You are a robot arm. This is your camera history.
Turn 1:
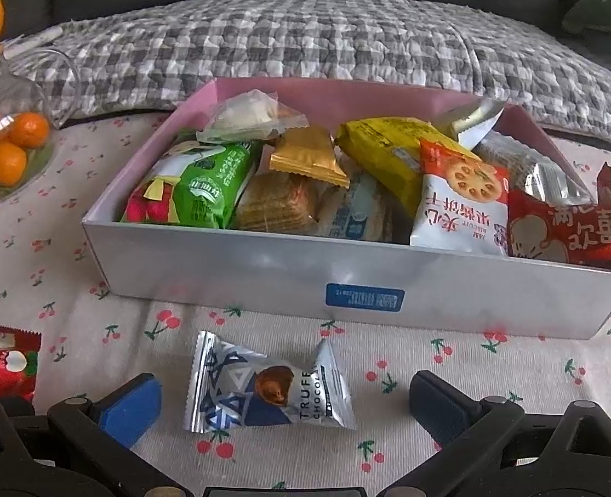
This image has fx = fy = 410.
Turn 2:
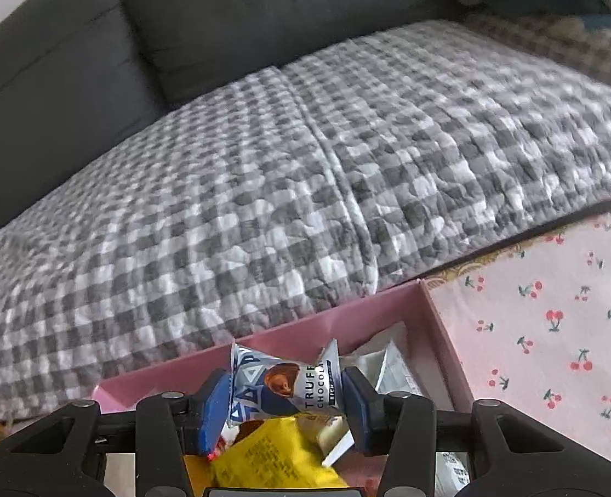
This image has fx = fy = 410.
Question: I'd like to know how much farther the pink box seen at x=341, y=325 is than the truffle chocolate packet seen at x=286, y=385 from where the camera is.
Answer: Something like 114 millimeters.

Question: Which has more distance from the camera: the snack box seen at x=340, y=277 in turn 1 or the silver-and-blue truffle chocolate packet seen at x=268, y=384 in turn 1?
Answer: That's the snack box.

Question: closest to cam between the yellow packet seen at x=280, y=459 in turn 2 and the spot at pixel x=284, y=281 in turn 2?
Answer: The yellow packet seen at x=280, y=459 in turn 2, I think.

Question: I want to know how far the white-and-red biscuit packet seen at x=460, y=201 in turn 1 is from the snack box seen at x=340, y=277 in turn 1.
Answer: I'd say 64 millimeters.

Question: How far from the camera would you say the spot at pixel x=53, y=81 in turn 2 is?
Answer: Estimated at 642 millimeters.

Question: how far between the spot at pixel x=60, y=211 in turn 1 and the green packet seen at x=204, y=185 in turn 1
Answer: Around 151 millimeters, point to point.

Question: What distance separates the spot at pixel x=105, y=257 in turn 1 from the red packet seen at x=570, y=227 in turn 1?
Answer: I'd say 208 millimeters.

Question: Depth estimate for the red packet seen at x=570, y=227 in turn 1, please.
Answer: About 149 millimeters.

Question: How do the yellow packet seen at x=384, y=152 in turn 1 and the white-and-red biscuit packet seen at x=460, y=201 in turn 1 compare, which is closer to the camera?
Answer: The white-and-red biscuit packet is closer to the camera.

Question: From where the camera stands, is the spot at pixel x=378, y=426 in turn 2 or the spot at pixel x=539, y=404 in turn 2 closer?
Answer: That's the spot at pixel x=378, y=426 in turn 2.

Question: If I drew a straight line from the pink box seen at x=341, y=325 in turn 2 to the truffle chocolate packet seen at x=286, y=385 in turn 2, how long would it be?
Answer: 118 millimeters

